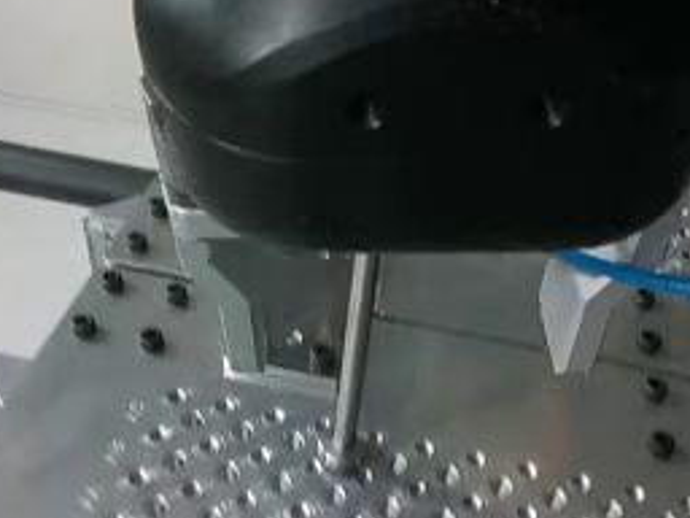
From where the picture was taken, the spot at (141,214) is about 41.2 cm away.
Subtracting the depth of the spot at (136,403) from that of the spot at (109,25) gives 132.9 cm.
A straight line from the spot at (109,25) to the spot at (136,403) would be 147.6 cm long.
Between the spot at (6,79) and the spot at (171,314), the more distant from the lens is the spot at (6,79).
